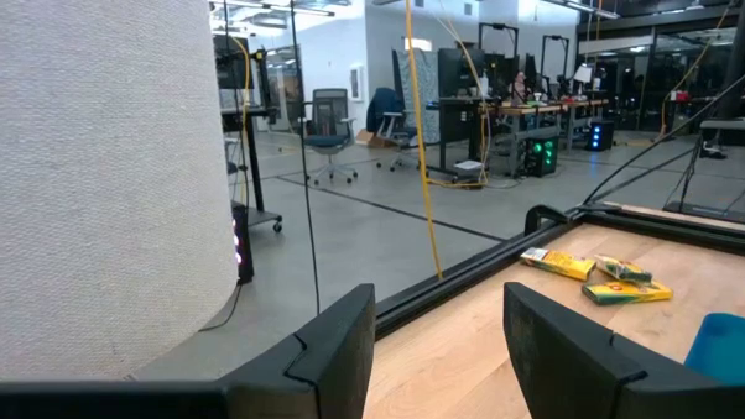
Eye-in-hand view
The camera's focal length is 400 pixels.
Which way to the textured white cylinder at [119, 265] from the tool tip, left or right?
The textured white cylinder at [119, 265] is positioned to the gripper's left.
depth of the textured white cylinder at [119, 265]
The distance from the camera to the textured white cylinder at [119, 265] comes out to 131mm.
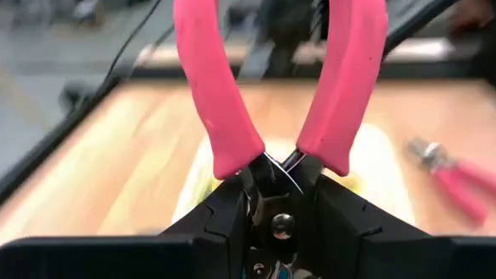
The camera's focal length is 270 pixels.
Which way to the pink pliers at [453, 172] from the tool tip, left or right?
The pink pliers at [453, 172] are positioned to the gripper's right.
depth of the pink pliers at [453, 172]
The distance from the camera to the pink pliers at [453, 172] comes out to 332mm.
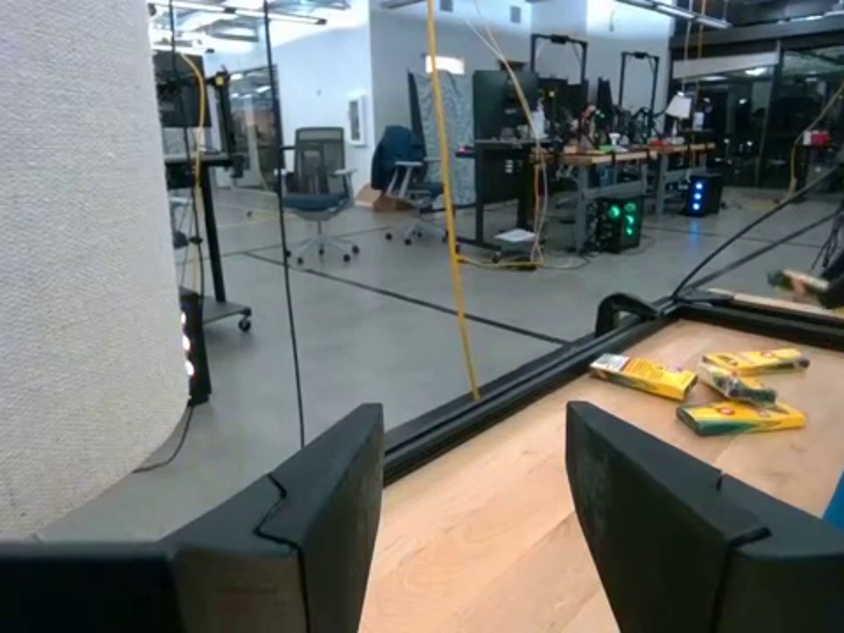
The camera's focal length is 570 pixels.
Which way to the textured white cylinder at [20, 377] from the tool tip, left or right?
The textured white cylinder at [20, 377] is positioned to the gripper's left.
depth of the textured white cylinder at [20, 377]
The distance from the camera to the textured white cylinder at [20, 377] comes out to 131mm.
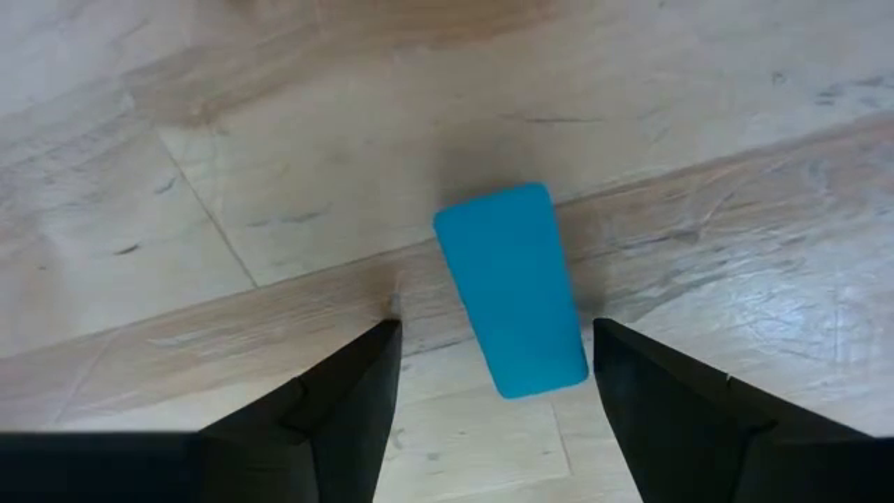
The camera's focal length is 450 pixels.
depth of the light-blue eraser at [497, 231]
The distance from the camera to the light-blue eraser at [497, 231] comes out to 82mm.
